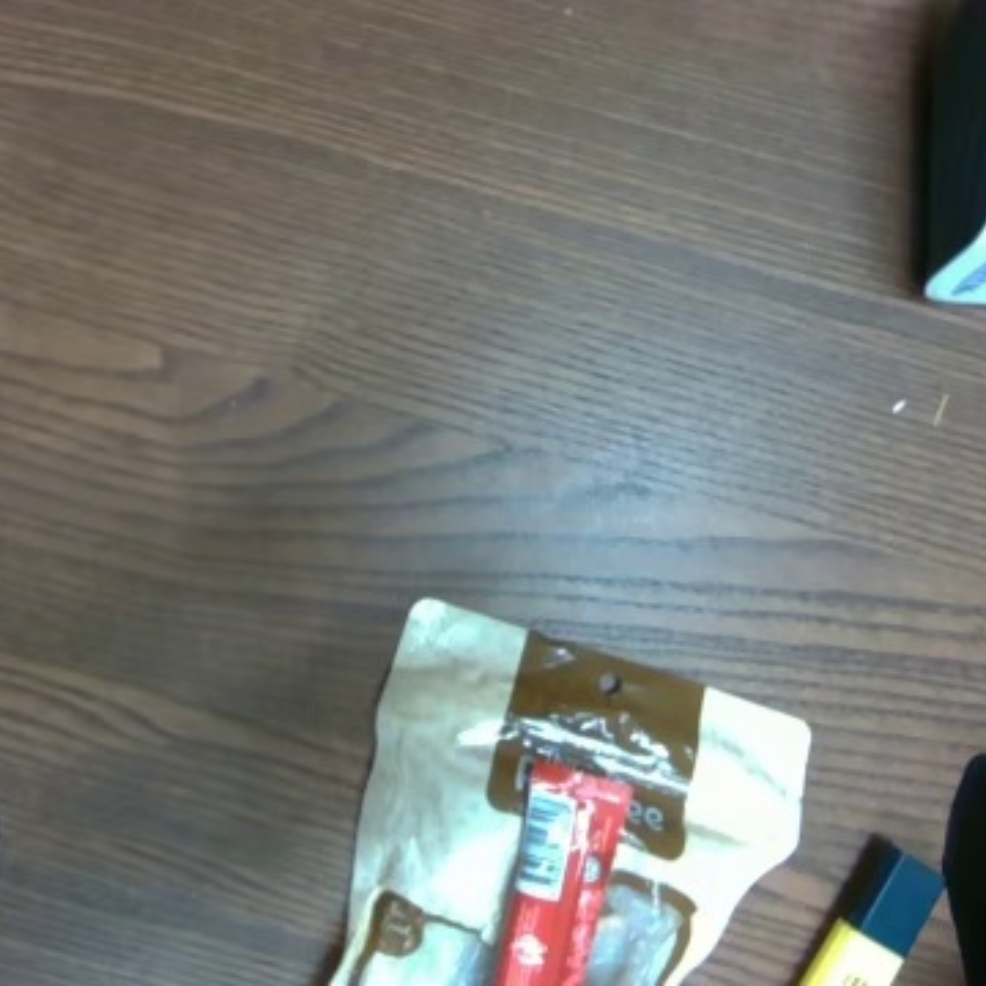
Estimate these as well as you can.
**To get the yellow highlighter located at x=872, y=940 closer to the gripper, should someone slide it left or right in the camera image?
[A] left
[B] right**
[A] left

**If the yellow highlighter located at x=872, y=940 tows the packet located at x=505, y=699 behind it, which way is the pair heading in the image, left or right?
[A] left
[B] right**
[B] right

